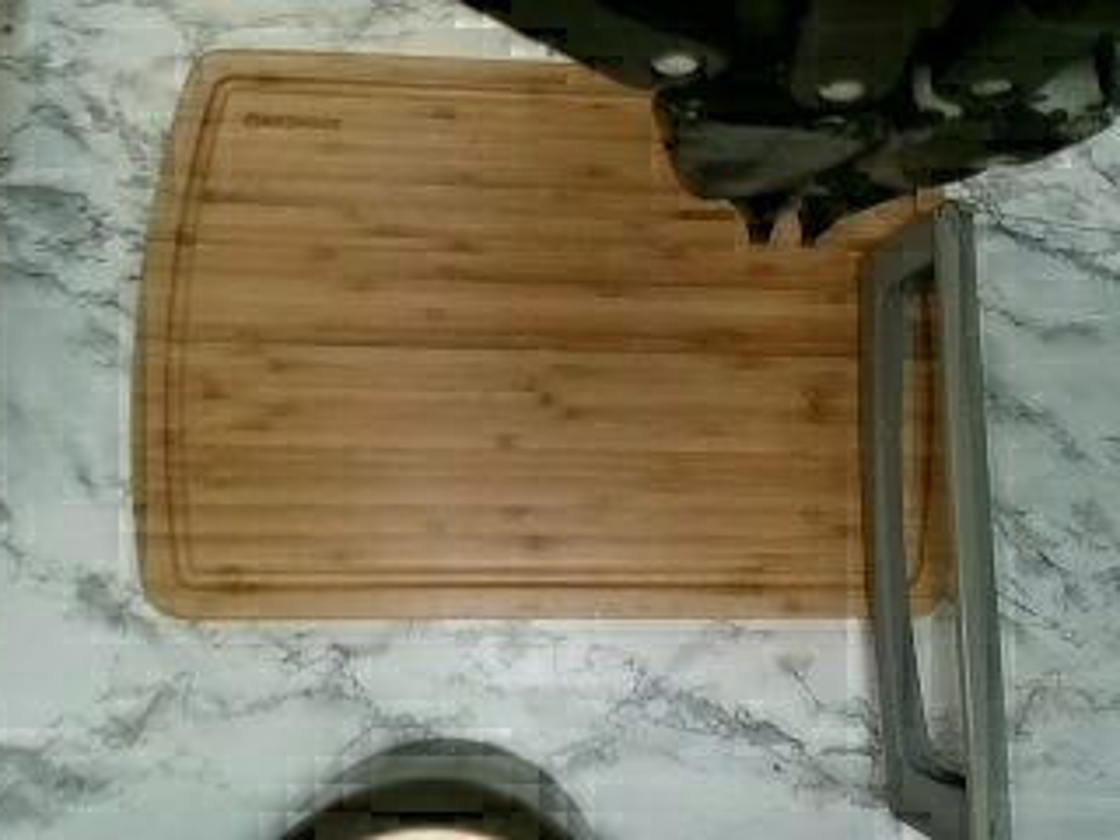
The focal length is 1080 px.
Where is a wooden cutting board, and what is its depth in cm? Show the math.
Pixel: (495, 411)
Endpoints: (142, 330), (855, 359)
Size in pixels = √((855 − 142)² + (359 − 330)²) = 714 px
Physical size ≈ 36.6 cm
Distance from the camera = focal length × physical size / size in pixels = 1080 × 36.6 / 714 = 55.4 cm
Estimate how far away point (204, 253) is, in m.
0.554
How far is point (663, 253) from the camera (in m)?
0.571
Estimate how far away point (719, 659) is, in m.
0.553
